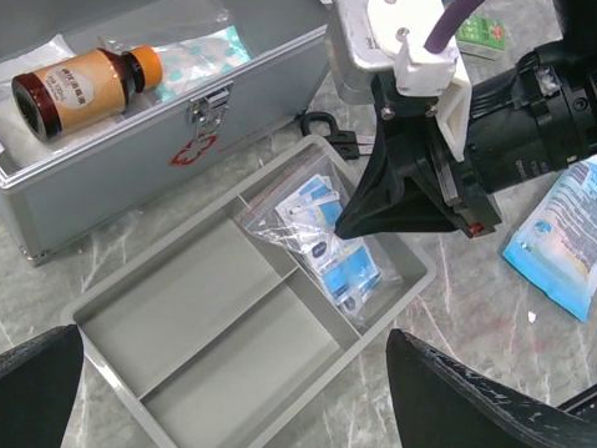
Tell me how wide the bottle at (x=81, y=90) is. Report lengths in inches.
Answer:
About 1.6 in.
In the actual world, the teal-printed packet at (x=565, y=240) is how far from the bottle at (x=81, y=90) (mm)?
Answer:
Best guess: 419 mm.
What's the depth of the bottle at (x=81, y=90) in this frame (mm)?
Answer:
350 mm or so.
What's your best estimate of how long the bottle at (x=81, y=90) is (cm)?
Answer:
I'd guess 10.3 cm.
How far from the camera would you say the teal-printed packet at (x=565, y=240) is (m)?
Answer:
0.476 m.
